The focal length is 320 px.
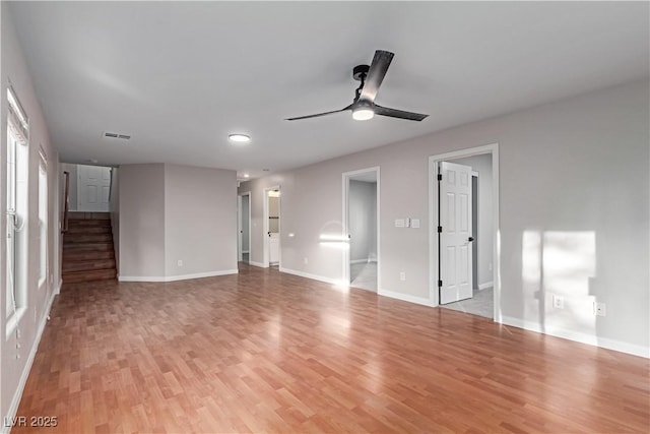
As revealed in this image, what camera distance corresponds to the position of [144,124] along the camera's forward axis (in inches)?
154

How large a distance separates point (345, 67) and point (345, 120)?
1.31 meters

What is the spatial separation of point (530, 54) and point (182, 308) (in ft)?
15.6

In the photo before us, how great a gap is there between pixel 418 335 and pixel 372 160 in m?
2.97

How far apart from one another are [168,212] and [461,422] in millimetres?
6269

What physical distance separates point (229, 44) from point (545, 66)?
8.04 feet

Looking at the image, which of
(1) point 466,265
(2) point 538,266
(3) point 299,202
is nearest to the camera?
(2) point 538,266

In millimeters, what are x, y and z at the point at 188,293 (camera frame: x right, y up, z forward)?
(-2310, -1288, 5359)

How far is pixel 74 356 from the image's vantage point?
2.82 meters

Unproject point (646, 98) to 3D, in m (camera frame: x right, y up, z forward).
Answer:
(2.81, 1.04, 2.77)

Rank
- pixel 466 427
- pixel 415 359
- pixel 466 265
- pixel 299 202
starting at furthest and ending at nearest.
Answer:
pixel 299 202
pixel 466 265
pixel 415 359
pixel 466 427

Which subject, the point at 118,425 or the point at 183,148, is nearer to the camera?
the point at 118,425

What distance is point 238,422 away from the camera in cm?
189

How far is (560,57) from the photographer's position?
2.39m

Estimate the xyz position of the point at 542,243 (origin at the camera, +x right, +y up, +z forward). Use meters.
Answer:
(2.32, -0.28, 3.37)

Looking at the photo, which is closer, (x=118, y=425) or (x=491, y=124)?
(x=118, y=425)

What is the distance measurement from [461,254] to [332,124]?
274 centimetres

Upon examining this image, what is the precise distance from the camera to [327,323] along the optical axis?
12.2ft

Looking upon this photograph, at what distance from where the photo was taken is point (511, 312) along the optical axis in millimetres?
3635

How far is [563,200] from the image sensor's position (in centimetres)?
324

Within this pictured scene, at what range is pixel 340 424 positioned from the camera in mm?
1873

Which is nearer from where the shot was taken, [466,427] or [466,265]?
[466,427]

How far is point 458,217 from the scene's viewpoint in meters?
4.73
